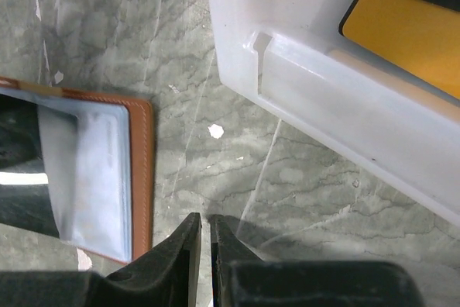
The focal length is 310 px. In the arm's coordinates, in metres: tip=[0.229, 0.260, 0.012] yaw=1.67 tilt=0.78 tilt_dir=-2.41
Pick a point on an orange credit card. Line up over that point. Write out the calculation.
Orange credit card: at (406, 39)
Going straight down, the gripper lands at: (215, 215)
Offset right in the image ≈ 0.072 m
Offset up in the image ≈ 0.074 m
Image right, in the arm's axes = (cos(yaw), sin(yaw)) = (cos(1.67), sin(1.67)) = (-0.099, 0.995)
Image up, in the arm's axes = (-sin(yaw), cos(yaw)) = (-0.995, -0.099)
Move = offset right * image right + offset up * image up = 0.072 * (-0.099, 0.995) + 0.074 * (-0.995, -0.099) = (-0.081, 0.064) m
Target = tip + move = (0.229, 0.260) + (-0.081, 0.064) = (0.148, 0.324) m
Distance to move = sqrt((-0.081)^2 + 0.064^2) = 0.103 m
Lined up before the move (within 0.02 m)? 0.103 >= 0.02, so no
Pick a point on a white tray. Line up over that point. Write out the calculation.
White tray: at (313, 86)
Going straight down, the gripper lands at: (215, 215)
Offset right in the image ≈ 0.053 m
Offset up in the image ≈ 0.060 m
Image right, in the arm's axes = (cos(yaw), sin(yaw)) = (cos(1.67), sin(1.67)) = (-0.099, 0.995)
Image up, in the arm's axes = (-sin(yaw), cos(yaw)) = (-0.995, -0.099)
Move = offset right * image right + offset up * image up = 0.053 * (-0.099, 0.995) + 0.060 * (-0.995, -0.099) = (-0.065, 0.047) m
Target = tip + move = (0.229, 0.260) + (-0.065, 0.047) = (0.164, 0.307) m
Distance to move = sqrt((-0.065)^2 + 0.047^2) = 0.080 m
Lined up before the move (within 0.02 m)? 0.080 >= 0.02, so no
